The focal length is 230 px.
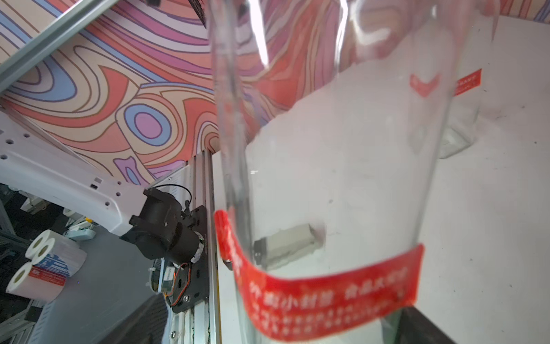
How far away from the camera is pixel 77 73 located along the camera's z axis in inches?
19.86

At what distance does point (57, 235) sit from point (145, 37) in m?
0.510

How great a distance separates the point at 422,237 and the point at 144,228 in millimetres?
396

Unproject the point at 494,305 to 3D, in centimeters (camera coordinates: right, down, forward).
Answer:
(22.8, 12.9, 23.4)

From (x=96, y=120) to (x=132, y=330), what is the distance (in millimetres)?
648

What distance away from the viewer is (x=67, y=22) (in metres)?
0.434

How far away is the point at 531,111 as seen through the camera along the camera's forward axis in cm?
33.4

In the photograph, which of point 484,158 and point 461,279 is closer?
point 461,279

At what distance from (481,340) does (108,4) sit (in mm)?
712

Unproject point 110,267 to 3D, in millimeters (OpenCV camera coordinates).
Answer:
(-393, 213, 546)

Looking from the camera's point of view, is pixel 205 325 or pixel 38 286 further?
pixel 38 286

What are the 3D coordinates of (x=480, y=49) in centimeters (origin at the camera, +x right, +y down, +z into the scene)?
(22.5, -12.5, 25.2)

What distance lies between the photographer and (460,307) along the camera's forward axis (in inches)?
9.64

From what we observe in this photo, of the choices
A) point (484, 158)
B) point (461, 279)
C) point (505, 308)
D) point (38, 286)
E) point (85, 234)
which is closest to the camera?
point (505, 308)

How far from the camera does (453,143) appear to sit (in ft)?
1.165

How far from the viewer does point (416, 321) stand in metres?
0.074

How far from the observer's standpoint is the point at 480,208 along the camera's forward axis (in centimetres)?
29.0

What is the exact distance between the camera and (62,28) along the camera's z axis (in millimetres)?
436

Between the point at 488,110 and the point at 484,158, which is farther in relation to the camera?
the point at 488,110

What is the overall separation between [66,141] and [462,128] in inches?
32.68

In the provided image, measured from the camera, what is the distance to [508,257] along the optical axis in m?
0.252

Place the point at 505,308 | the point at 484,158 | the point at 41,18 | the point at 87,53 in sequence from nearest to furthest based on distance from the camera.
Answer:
the point at 505,308
the point at 484,158
the point at 41,18
the point at 87,53

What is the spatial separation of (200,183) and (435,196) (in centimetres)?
50.1
